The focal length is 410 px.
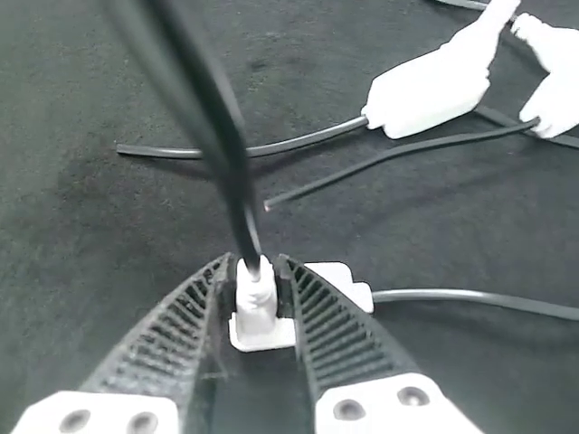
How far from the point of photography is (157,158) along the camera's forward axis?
206 mm

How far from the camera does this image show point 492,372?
0.16 metres

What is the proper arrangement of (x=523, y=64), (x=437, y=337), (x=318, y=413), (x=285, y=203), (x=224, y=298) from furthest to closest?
1. (x=523, y=64)
2. (x=285, y=203)
3. (x=437, y=337)
4. (x=224, y=298)
5. (x=318, y=413)

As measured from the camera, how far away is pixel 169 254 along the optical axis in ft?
0.62

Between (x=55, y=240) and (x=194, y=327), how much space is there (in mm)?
128

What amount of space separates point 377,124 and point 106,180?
13.6 cm

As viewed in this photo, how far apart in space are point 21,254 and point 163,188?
2.80 inches

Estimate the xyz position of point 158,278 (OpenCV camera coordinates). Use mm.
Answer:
(-56, 30, 184)

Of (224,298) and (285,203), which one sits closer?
(224,298)

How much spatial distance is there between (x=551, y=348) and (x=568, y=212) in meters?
0.06

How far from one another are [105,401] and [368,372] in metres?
0.05

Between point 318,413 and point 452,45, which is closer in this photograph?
point 318,413

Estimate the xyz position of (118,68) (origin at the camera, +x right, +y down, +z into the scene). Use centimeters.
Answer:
(-9.2, -7.9, 22.9)

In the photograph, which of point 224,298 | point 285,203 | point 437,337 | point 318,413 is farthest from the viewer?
point 285,203

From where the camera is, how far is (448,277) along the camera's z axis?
0.584ft

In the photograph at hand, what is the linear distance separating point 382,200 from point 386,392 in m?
0.12

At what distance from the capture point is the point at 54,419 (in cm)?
7.2

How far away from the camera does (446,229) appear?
186 mm

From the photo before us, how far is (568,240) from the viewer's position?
0.594ft

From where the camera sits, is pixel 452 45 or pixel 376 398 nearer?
pixel 376 398

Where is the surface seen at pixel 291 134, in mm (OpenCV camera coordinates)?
(4, -39, 208)

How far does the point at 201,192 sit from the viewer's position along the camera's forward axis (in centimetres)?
19.8

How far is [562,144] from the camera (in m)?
0.20
